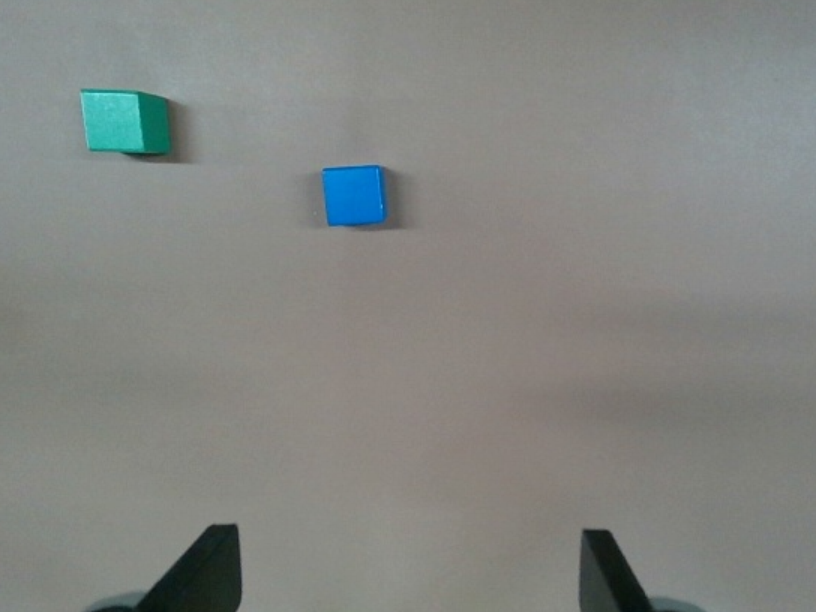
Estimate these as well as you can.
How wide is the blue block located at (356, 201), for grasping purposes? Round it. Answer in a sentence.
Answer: I'd say 0.05 meters.
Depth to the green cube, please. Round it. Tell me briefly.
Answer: Maybe 0.49 meters.
